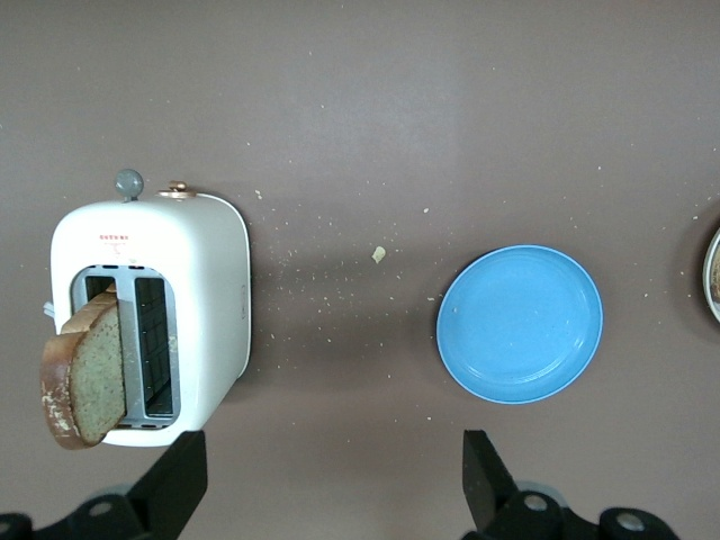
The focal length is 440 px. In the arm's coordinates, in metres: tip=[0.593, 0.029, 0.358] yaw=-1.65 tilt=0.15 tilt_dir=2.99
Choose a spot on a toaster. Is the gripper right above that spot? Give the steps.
Toaster: pixel (171, 248)
Going straight down, the gripper lands at: (358, 255)
Offset right in the picture ≈ -0.150 m
Offset up in the picture ≈ 0.040 m
Picture right, in the arm's axes = (cos(yaw), sin(yaw)) = (cos(-1.65), sin(-1.65)) = (-0.079, -0.997)
Picture up, in the arm's axes = (-sin(yaw), cos(yaw)) = (0.997, -0.079)
Move = offset right × picture right + offset up × picture up = -0.150 × (-0.079, -0.997) + 0.040 × (0.997, -0.079) = (0.052, 0.146) m
New position = tip + move = (0.593, 0.029) + (0.052, 0.146) = (0.645, 0.175) m
Distance to move = √(0.052² + 0.146²) = 0.155 m
Lined up (within 0.02 m)? 0.155 ≥ 0.02, so no
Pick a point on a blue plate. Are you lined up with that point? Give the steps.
Blue plate: pixel (521, 314)
Going straight down, the gripper lands at: (358, 255)
Offset right in the picture ≈ 0.199 m
Offset up in the picture ≈ -0.076 m
Picture right, in the arm's axes = (cos(yaw), sin(yaw)) = (cos(-1.65), sin(-1.65)) = (-0.079, -0.997)
Picture up, in the arm's axes = (-sin(yaw), cos(yaw)) = (0.997, -0.079)
Move = offset right × picture right + offset up × picture up = 0.199 × (-0.079, -0.997) + (-0.076) × (0.997, -0.079) = (-0.091, -0.192) m
New position = tip + move = (0.593, 0.029) + (-0.091, -0.192) = (0.502, -0.163) m
Distance to move = √((-0.091)² + (-0.192)²) = 0.212 m
Lined up (within 0.02 m)? 0.212 ≥ 0.02, so no
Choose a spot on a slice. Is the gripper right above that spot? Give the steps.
Slice: pixel (81, 371)
Going straight down, the gripper lands at: (358, 255)
Offset right in the picture ≈ -0.201 m
Offset up in the picture ≈ -0.041 m
Picture right, in the arm's axes = (cos(yaw), sin(yaw)) = (cos(-1.65), sin(-1.65)) = (-0.079, -0.997)
Picture up, in the arm's axes = (-sin(yaw), cos(yaw)) = (0.997, -0.079)
Move = offset right × picture right + offset up × picture up = -0.201 × (-0.079, -0.997) + (-0.041) × (0.997, -0.079) = (-0.025, 0.204) m
New position = tip + move = (0.593, 0.029) + (-0.025, 0.204) = (0.568, 0.233) m
Distance to move = √((-0.025)² + 0.204²) = 0.206 m
Lined up (within 0.02 m)? 0.206 ≥ 0.02, so no
